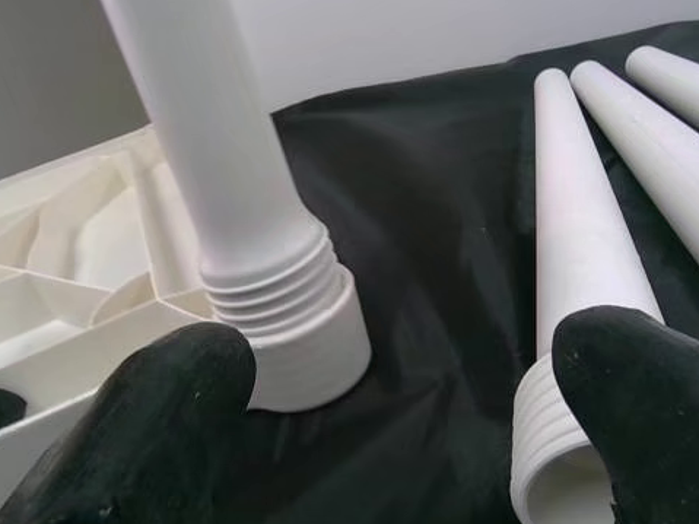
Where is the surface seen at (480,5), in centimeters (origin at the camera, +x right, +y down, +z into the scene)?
(11.6, -22.7, 52.9)

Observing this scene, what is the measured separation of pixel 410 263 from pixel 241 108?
0.118 meters

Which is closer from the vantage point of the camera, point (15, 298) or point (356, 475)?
point (356, 475)

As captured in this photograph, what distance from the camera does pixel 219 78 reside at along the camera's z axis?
0.548 ft

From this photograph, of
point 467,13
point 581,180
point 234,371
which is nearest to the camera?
point 234,371

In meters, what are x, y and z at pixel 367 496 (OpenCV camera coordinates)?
(0.005, 0.065, 0.163)

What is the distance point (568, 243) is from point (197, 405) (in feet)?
0.498

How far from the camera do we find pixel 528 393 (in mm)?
146

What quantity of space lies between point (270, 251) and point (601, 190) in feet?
0.429

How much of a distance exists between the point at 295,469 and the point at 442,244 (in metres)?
0.129

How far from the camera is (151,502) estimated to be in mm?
62

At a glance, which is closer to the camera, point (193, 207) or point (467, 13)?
point (193, 207)

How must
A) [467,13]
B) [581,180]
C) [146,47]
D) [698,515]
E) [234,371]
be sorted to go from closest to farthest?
1. [698,515]
2. [234,371]
3. [146,47]
4. [581,180]
5. [467,13]

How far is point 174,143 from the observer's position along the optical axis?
0.174 meters

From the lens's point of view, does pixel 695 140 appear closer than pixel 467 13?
Yes

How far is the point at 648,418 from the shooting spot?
0.073m

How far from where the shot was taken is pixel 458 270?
24.8 centimetres

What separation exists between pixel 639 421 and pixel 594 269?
109mm

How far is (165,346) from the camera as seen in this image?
0.274ft

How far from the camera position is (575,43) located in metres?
0.518

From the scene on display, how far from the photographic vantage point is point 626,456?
77mm

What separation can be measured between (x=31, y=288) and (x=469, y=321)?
224mm

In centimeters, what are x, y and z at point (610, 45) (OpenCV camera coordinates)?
(21.6, -17.9, 49.5)
